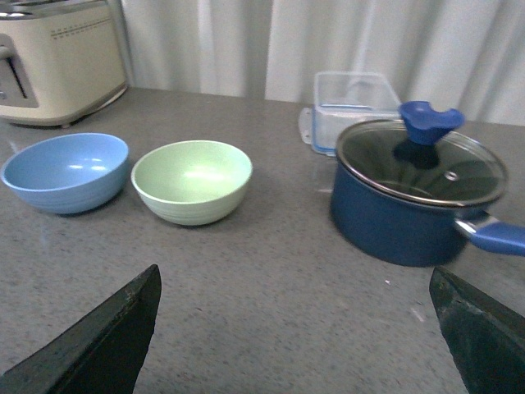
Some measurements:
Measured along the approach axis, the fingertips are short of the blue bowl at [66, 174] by 30.8 cm.
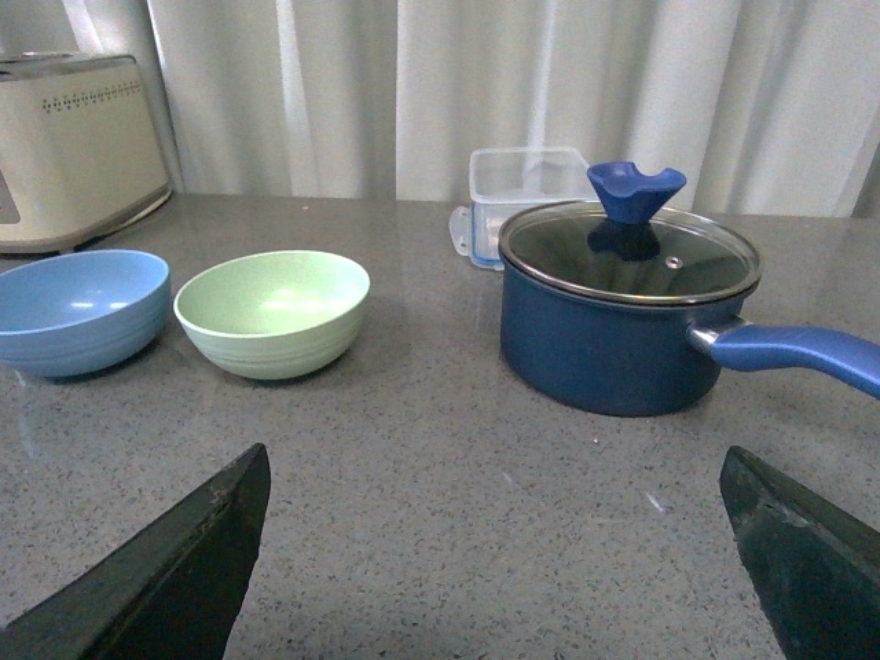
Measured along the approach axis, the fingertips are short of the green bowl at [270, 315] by 31.3 cm.
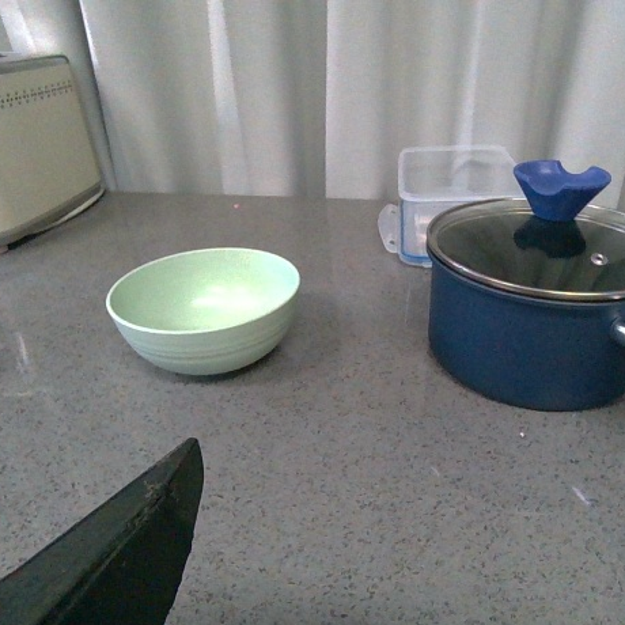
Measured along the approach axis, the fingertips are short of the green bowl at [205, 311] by 31.5 cm.
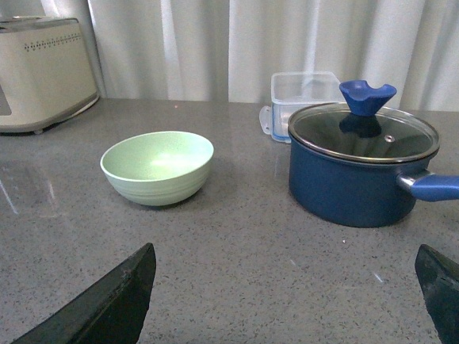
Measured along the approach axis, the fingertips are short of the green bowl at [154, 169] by 31.2 cm.
